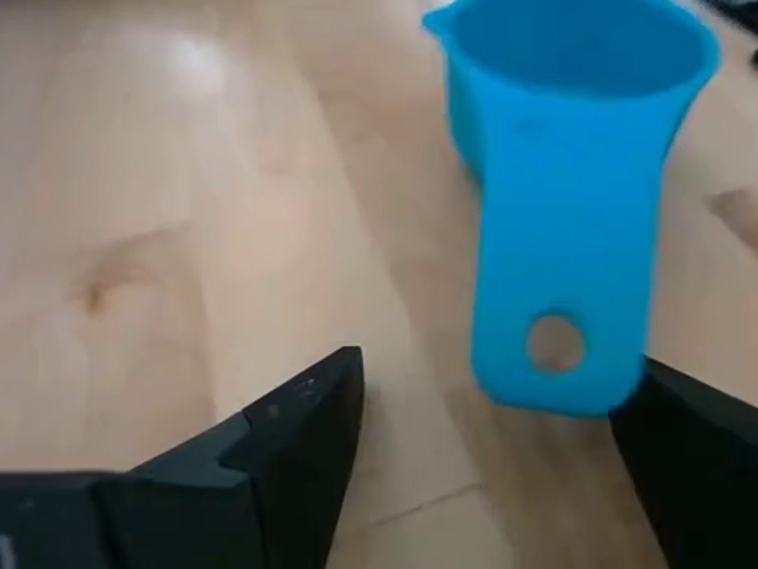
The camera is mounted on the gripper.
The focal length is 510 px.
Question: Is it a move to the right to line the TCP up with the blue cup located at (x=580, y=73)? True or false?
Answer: True.

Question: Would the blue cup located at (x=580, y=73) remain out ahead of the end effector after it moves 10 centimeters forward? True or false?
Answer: False.

